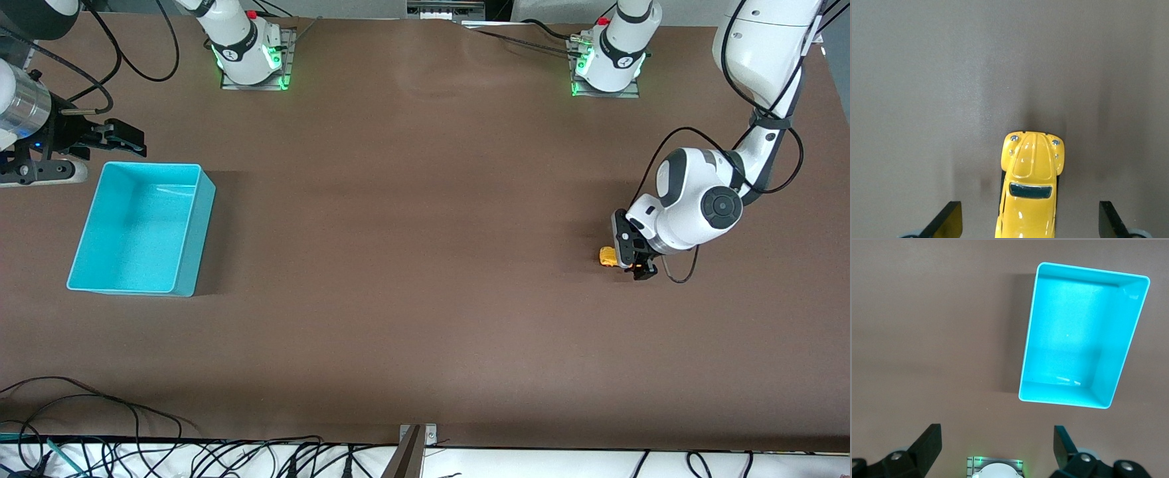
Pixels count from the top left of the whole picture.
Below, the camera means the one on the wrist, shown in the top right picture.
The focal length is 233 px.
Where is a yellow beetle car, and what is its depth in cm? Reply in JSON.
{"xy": [1029, 196], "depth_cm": 15.5}
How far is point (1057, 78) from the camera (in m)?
0.18
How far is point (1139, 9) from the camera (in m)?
0.18
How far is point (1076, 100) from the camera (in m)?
0.18
